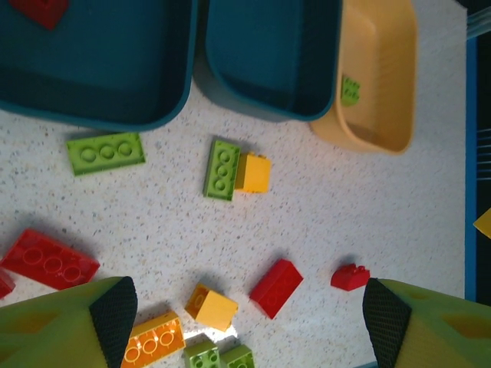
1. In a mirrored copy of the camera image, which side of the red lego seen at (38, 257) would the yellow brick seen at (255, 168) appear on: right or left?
left
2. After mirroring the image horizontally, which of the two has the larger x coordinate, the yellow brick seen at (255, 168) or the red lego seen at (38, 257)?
the red lego
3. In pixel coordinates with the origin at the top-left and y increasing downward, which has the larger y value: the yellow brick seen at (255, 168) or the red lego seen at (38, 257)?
the red lego
